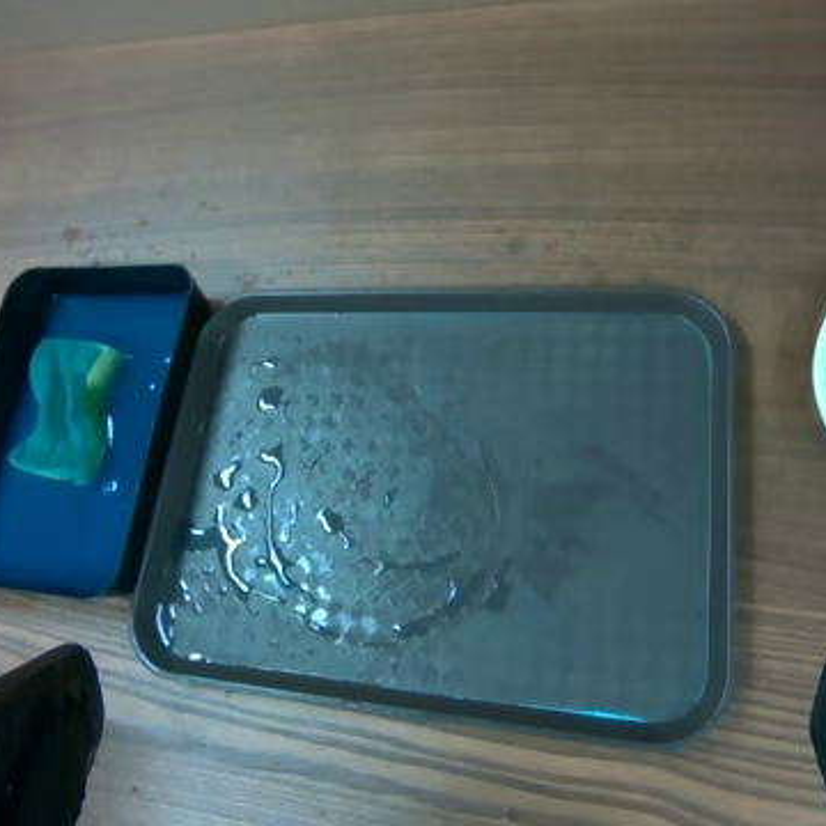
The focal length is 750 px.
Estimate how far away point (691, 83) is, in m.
0.589
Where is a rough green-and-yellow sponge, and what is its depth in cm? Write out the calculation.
Position in the image: (58, 455)
Edge pixels: (52, 478), (82, 342)
Apparent size = sqrt((82 - 52)^2 + (478 - 342)^2) = 139 px
Real size: about 11.3 cm
Distance from the camera = focal length * real size / apparent size = 750 * 11.3 / 139 = 61.0 cm
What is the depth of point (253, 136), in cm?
68.4
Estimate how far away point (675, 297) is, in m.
0.517
